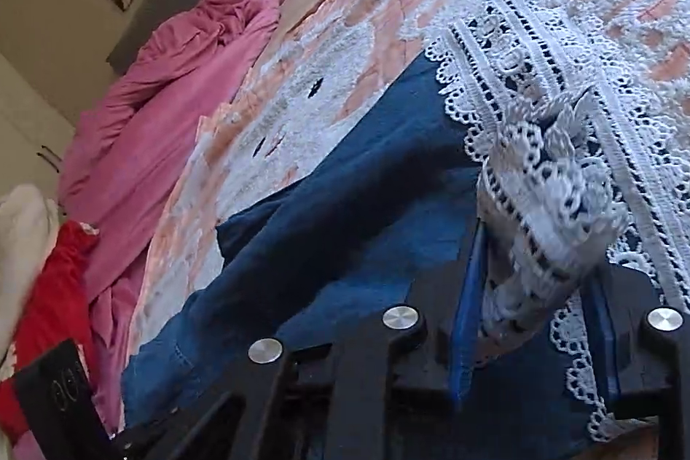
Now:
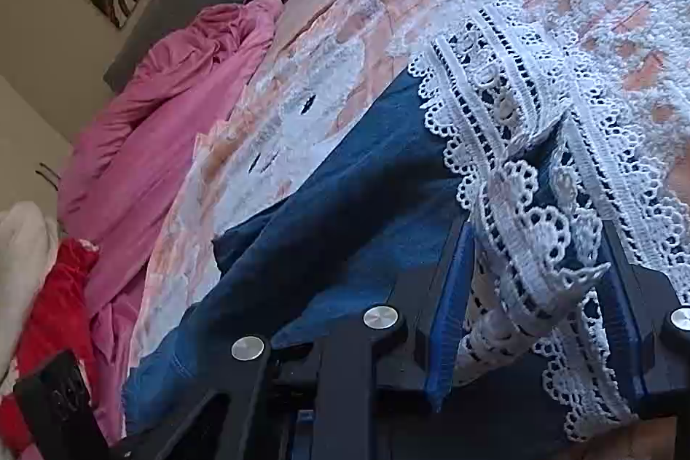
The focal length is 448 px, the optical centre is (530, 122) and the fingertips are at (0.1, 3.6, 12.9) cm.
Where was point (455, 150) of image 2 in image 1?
[476, 138]
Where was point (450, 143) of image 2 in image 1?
[471, 130]
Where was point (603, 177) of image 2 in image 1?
[634, 169]
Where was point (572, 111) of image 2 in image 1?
[600, 99]
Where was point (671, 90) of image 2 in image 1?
out of view
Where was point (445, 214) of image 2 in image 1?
[465, 204]
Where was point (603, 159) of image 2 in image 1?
[633, 150]
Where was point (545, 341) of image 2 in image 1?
[571, 339]
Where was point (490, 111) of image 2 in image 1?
[514, 98]
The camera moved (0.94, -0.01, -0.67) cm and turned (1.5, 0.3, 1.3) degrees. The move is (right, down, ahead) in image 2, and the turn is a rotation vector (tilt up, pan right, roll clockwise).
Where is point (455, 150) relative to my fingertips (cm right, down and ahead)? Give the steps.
In image 1: (476, 138)
Lens distortion: small
Without the rotation = (476, 138) rotated by (-1.5, -0.3, -1.3) degrees = (474, 151)
Disparity in x = 474 - 455 = 19 px
Pixels from centre = 474 - 530 = -56 px
Depth = (focal length · move right - pixels from centre · move ahead) / disparity = (448 · 0.94 - (-56) · (-0.67)) / 19 = (421.12 - 37.52) / 19 = 383.6 / 19 = 20.2 cm
Right of the camera = (x - centre x) · depth / focal length = (455 - 530) · 20.2 / 448 = -3.4 cm
Down from the camera = (y - centre y) · depth / focal length = (150 - 122) · 20.2 / 448 = 1.3 cm
From the fingertips = (right, down, depth) - fingertips = (-3.4, 1.3, 20.2) - (0.1, 3.6, 12.9) = (-3.5, -2.3, 7.3) cm
If I closed now, would that point be between the fingertips? no
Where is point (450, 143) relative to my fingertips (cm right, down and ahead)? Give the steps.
In image 1: (471, 130)
Lens distortion: small
Without the rotation = (471, 130) rotated by (-1.5, -0.3, -1.3) degrees = (469, 143)
Disparity in x = 469 - 450 = 19 px
Pixels from centre = 469 - 530 = -61 px
Depth = (focal length · move right - pixels from centre · move ahead) / disparity = (448 · 0.94 - (-61) · (-0.67)) / 19 = (421.12 - 40.87) / 19 = 380.25 / 19 = 20.0 cm
Right of the camera = (x - centre x) · depth / focal length = (450 - 530) · 20.0 / 448 = -3.6 cm
Down from the camera = (y - centre y) · depth / focal length = (143 - 122) · 20.0 / 448 = 0.9 cm
From the fingertips = (right, down, depth) - fingertips = (-3.6, 0.9, 20.0) - (0.1, 3.6, 12.9) = (-3.7, -2.7, 7.1) cm
If I closed now, would that point be between the fingertips? no
